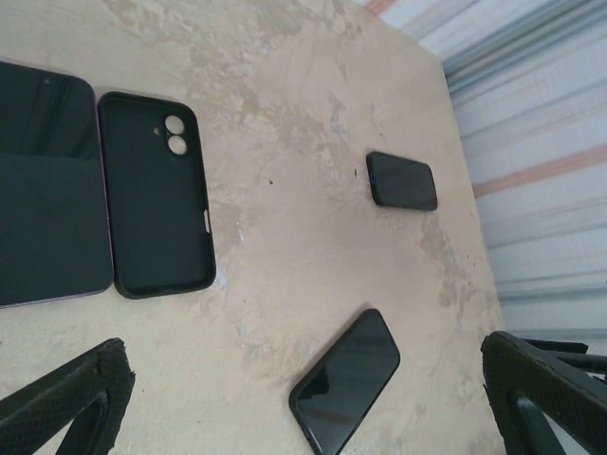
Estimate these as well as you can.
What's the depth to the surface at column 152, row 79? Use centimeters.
About 29.9 centimeters.
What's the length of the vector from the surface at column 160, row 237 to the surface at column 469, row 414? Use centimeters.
About 48.8 centimeters.
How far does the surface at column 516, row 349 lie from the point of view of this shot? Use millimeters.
About 79 millimeters.
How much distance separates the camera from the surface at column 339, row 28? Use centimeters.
About 51.3 centimeters.
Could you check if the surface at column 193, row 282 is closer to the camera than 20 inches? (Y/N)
Y.
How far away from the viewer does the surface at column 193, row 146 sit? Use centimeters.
About 30.7 centimeters.
